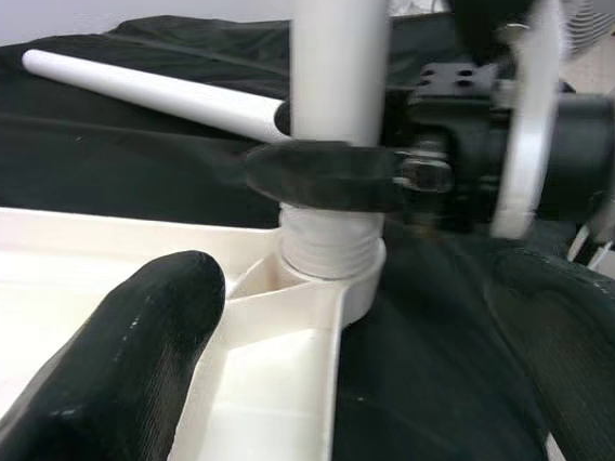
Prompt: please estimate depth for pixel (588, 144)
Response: 13.7cm

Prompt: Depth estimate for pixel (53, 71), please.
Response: 40.4cm

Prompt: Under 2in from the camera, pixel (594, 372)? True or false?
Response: False

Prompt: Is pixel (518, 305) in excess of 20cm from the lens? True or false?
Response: False

